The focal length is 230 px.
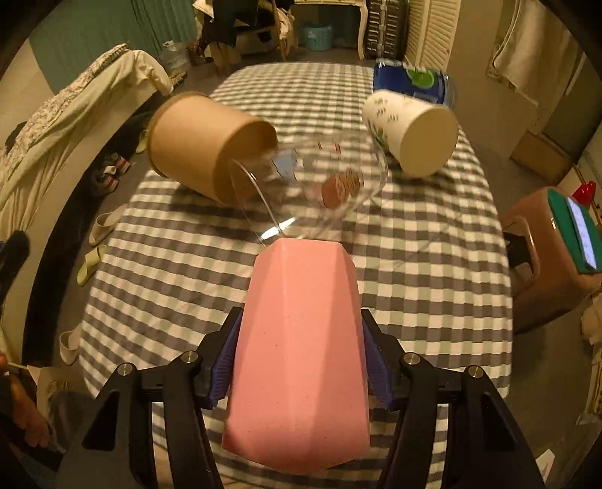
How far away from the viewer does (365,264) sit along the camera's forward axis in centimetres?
15.9

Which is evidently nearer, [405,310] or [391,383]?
[391,383]

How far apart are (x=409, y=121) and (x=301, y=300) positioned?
0.152m

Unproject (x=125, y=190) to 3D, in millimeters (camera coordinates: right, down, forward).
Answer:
(-922, -327, 935)

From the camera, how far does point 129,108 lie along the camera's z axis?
852mm

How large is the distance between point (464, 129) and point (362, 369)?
1.411m

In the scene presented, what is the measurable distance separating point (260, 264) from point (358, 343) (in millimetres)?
56

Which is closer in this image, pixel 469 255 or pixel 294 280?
pixel 294 280

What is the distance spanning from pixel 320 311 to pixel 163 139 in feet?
0.550

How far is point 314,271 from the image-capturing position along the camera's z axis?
95mm

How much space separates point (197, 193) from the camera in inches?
7.83

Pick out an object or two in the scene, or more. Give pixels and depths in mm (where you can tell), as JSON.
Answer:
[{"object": "checked table", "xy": [433, 263], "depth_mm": 153}, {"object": "brown paper cup", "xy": [203, 147], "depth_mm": 133}, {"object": "clear glass", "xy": [312, 184]}, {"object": "brown stool", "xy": [542, 260]}, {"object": "blue pack", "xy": [412, 81], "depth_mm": 203}, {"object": "pink faceted cup", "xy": [299, 350], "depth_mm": 75}]

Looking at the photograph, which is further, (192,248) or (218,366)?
(192,248)

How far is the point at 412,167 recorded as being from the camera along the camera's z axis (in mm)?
173

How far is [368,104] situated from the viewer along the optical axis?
0.617ft

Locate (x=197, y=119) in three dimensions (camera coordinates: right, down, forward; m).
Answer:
(-0.075, -0.097, 0.136)

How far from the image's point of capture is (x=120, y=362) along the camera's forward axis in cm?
13.1

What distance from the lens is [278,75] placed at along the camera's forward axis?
314 mm
